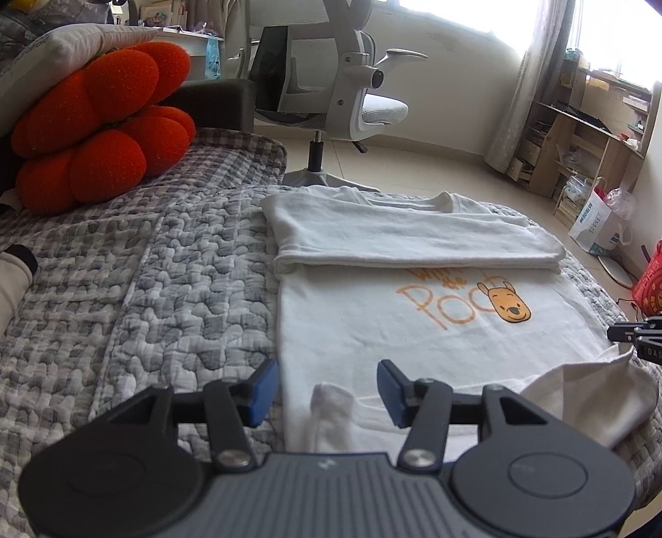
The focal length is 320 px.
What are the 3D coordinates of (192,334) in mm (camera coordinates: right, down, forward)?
(-100, 46, 210)

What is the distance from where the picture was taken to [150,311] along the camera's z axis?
0.736 ft

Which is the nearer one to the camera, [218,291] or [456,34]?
[218,291]

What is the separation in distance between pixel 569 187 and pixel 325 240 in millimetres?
2108

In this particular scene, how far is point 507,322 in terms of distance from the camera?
25.8 centimetres

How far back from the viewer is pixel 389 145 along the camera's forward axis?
2205mm

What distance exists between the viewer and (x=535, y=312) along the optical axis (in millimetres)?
273

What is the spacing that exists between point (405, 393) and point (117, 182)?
472 millimetres

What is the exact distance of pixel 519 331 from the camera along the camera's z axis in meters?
0.25

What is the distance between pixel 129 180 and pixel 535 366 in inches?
21.75

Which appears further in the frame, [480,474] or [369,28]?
[369,28]

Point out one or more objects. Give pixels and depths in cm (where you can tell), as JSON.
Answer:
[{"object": "red bag", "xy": [652, 285]}, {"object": "grey quilted bed", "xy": [181, 289], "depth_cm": 24.6}, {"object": "white T-shirt", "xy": [372, 323], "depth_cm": 24.0}, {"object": "orange flower cushion", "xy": [105, 133], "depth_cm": 37.7}, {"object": "band", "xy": [406, 239]}, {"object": "white office chair", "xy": [351, 99], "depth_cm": 72.4}]

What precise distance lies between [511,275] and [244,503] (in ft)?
1.16

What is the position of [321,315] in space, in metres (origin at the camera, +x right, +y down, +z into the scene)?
(-0.007, 0.035, 0.238)

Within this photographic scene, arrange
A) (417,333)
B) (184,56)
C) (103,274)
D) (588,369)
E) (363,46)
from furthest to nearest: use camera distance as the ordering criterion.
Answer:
(363,46), (184,56), (103,274), (417,333), (588,369)

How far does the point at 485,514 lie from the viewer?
38 mm

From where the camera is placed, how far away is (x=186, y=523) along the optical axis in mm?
37

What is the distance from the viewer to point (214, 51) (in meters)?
1.37
